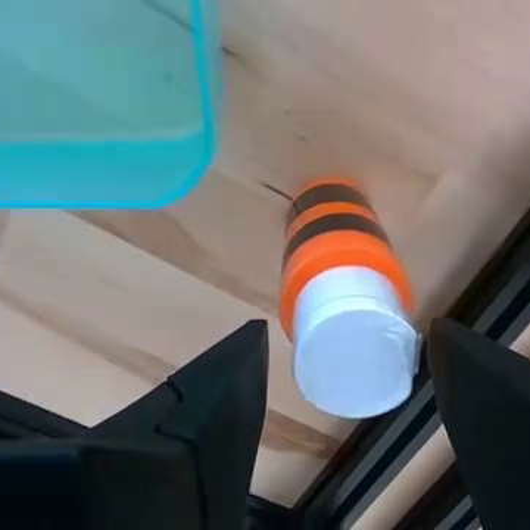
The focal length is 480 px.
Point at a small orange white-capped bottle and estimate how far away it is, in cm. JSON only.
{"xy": [343, 308], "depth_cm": 9.5}
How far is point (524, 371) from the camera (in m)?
0.077
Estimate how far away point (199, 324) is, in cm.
20.4
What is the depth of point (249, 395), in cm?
8.5
